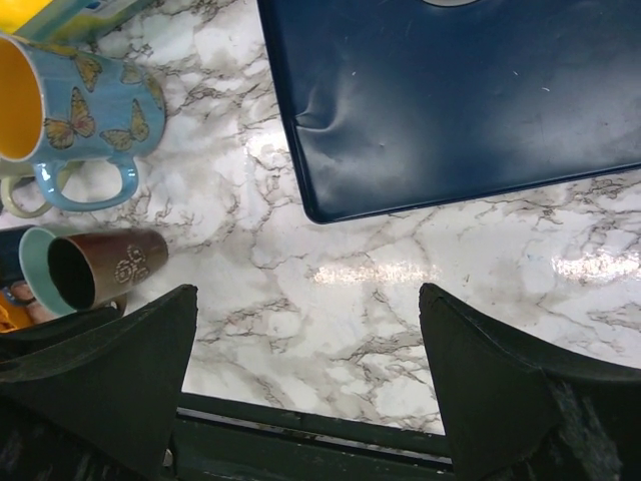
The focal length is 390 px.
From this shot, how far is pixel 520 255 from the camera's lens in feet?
0.903

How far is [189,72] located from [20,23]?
0.444ft

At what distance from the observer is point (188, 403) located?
446 mm

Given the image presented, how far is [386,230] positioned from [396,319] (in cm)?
7.4

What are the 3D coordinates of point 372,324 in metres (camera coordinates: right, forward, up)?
(0.041, 0.332, -0.069)

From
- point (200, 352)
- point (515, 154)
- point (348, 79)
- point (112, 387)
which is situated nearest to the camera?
point (112, 387)

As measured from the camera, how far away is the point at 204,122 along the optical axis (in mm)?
349

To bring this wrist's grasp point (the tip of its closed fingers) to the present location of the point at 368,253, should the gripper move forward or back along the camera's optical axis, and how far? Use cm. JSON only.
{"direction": "forward", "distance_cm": 16.9}

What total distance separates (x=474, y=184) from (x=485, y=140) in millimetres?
30

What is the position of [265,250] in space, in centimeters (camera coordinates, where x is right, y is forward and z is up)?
(-5.2, 35.5, -0.7)

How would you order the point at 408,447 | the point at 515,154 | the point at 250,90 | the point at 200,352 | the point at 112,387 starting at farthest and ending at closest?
the point at 200,352, the point at 408,447, the point at 250,90, the point at 515,154, the point at 112,387

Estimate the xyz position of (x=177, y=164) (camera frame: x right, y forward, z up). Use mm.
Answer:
(-138, 371, 74)

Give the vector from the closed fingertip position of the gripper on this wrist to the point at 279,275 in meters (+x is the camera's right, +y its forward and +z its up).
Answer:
(-0.033, 0.206, -0.010)

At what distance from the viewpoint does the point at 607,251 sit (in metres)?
0.254

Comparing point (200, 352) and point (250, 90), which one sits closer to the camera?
point (250, 90)

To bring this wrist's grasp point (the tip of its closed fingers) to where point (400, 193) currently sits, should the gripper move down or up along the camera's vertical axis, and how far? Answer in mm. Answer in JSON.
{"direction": "up", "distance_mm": 56}

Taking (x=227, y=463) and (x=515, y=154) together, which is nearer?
(x=515, y=154)

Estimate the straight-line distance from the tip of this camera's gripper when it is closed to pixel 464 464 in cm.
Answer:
7.5

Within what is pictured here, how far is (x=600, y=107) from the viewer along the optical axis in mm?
237

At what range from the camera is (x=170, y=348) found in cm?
12.1

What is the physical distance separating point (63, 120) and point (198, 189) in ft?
0.398

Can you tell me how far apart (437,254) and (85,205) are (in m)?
0.283

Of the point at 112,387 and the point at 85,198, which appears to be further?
the point at 85,198

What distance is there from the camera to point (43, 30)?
29.2 centimetres

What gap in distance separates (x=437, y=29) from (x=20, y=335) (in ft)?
1.178

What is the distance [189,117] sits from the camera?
0.354 metres

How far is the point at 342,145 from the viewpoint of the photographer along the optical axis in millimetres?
302
